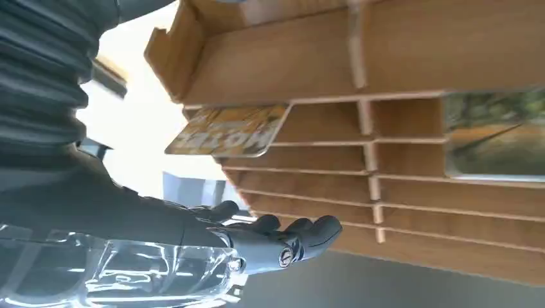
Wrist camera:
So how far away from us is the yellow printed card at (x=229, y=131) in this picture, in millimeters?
The depth is 122 mm.
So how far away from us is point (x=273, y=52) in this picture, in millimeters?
The depth is 140 mm.
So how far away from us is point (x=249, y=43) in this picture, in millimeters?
The depth is 150 mm.
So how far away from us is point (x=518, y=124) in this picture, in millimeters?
The depth is 82 mm.
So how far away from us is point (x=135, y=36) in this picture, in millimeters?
The depth is 236 mm.
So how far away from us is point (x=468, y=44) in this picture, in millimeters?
The depth is 101 mm.
